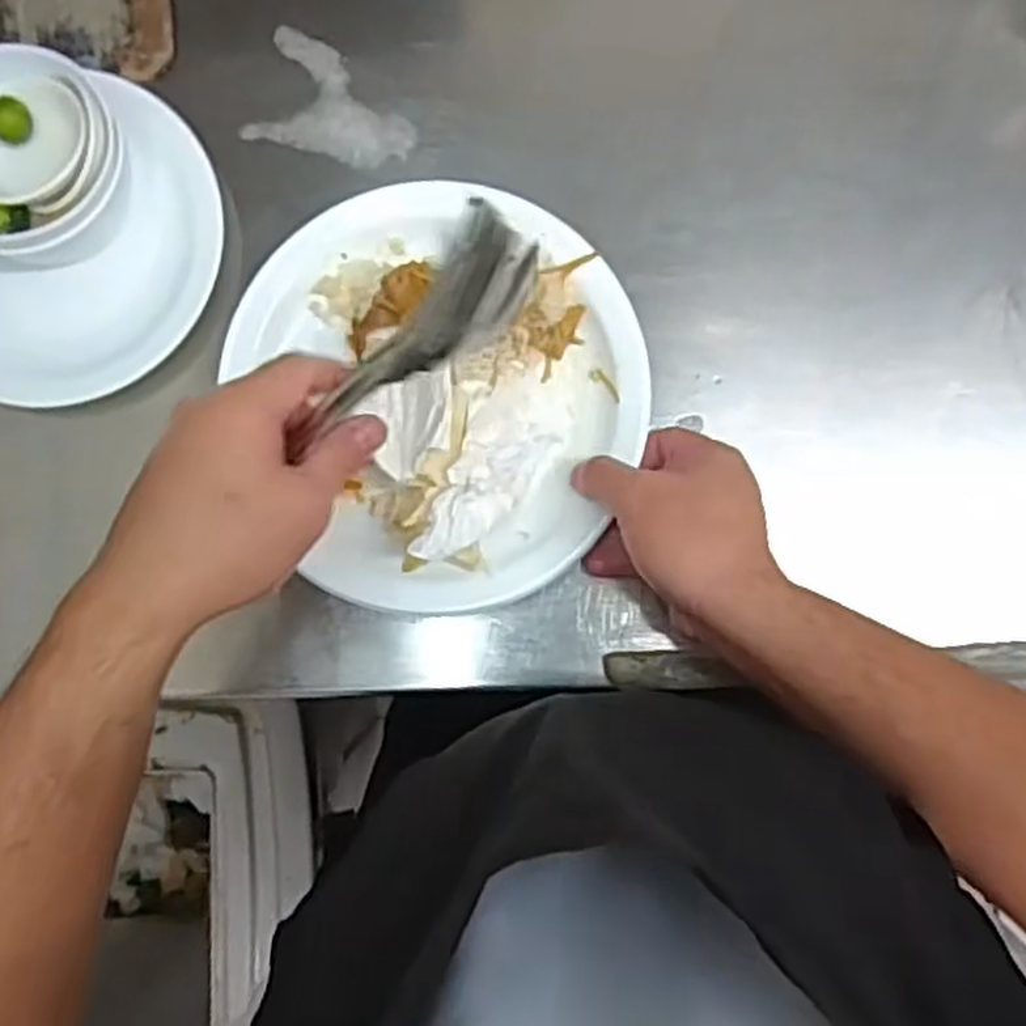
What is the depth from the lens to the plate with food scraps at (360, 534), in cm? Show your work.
Edge pixels: (216, 378), (652, 378)
Real size parallel to the image plane ≈ 23.0 cm
Size in the image = 652 − 216 = 436 px
Focal length ≈ 970 px
Depth = focal length × real size ÷ size in the image = 970 × 23.0 ÷ 436 = 51.2 cm
